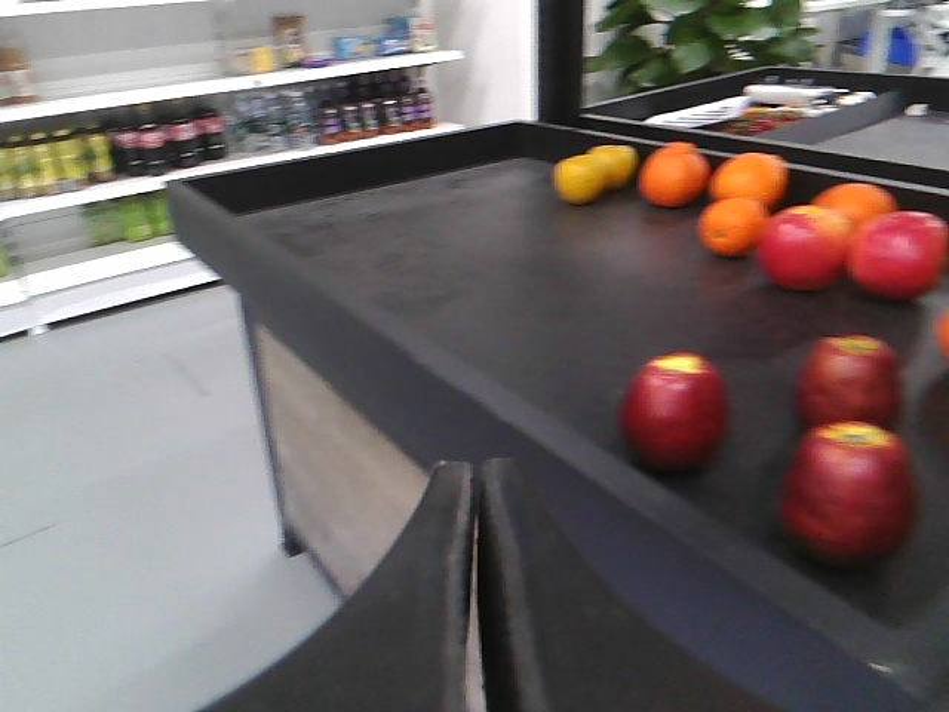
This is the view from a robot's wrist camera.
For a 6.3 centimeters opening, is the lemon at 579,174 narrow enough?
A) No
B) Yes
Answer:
A
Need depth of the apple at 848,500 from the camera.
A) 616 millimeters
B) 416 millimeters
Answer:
B
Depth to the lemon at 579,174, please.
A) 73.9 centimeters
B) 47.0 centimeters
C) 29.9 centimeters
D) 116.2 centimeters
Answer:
D
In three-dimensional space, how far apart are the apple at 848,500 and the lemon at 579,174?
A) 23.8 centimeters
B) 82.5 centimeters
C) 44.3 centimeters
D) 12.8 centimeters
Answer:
B
